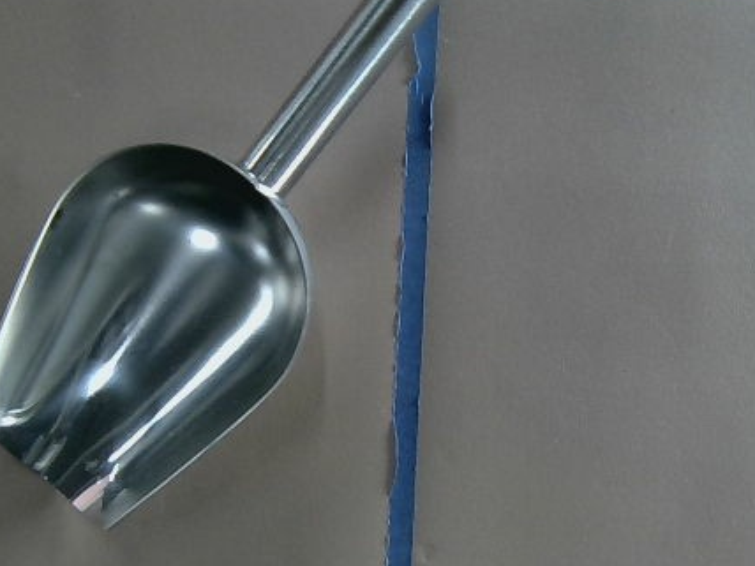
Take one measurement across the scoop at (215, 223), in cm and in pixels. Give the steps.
Physical span ≈ 7.9 cm
Edges: (91, 169), (306, 263)
Span in pixels = √((306 − 91)² + (263 − 169)²) = 235 px
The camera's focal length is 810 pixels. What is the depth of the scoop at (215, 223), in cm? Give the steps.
Distance = focal length × physical span / span in pixels = 810 × 7.9 / 235 = 27.2 cm
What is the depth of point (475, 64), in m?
0.31
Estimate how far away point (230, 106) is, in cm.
31.5
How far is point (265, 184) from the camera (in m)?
0.28
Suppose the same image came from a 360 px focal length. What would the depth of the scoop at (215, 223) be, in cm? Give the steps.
Distance = focal length × physical span / span in pixels = 360 × 7.9 / 235 = 12.1 cm
